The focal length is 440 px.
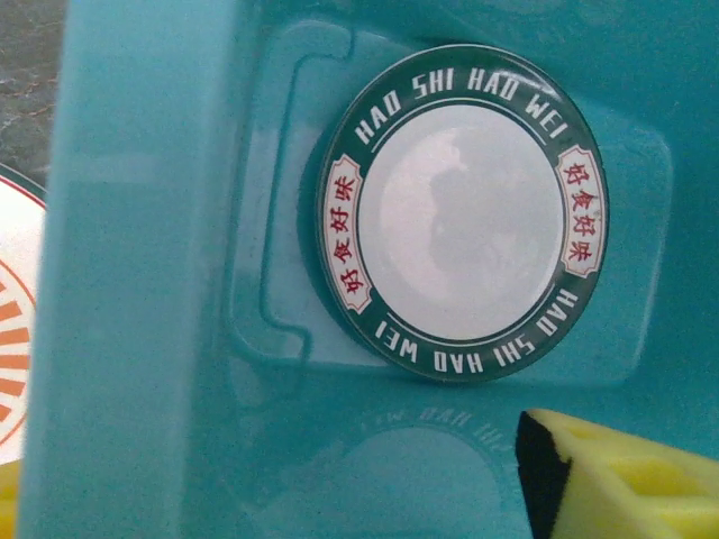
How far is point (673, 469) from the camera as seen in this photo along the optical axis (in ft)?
0.22

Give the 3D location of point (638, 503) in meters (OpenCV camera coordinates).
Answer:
(0.037, 0.031, 0.057)

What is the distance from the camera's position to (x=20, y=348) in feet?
0.63

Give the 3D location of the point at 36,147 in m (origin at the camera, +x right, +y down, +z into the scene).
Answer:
(-0.139, -0.054, 0.191)

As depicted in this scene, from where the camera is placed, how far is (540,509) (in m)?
0.08

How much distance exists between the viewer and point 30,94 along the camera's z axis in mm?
189

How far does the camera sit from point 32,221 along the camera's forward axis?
0.600 feet

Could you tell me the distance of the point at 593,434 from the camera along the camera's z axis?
0.08 meters

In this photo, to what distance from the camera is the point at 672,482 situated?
0.07 metres

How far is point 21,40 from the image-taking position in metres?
0.19

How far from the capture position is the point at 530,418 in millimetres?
85

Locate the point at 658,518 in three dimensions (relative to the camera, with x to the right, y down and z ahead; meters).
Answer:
(0.038, 0.031, 0.055)
